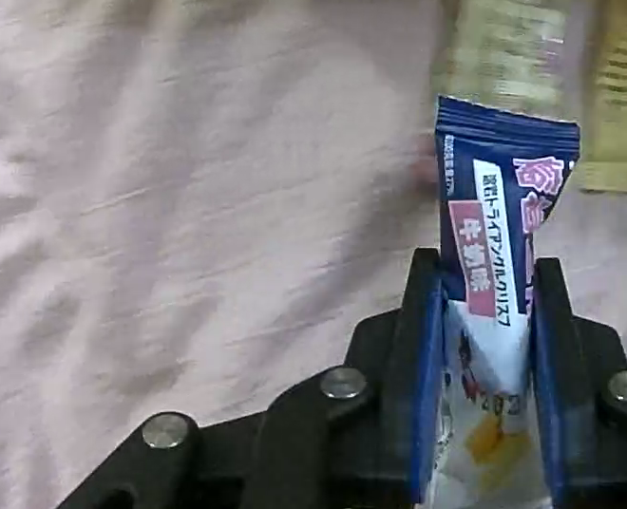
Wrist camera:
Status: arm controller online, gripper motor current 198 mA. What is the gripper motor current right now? The gripper motor current is 198 mA.
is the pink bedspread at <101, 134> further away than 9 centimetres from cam Yes.
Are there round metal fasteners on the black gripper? Yes, round silver-coloured fasteners can be seen on its black parts.
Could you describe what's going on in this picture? A black gripper with blue inner pads has its jaws on either side of a slim dark blue and white packet with Japanese writing. Beneath it is a wrinkled, pale pink cloth. Two yellowish packets lie near the top right, partly out of view.
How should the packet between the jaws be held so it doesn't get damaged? Grip it gently by its sides, since squeezing hard could crush what's inside or burst the wrapper.
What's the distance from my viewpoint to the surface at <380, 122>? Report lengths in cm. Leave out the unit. 15.1
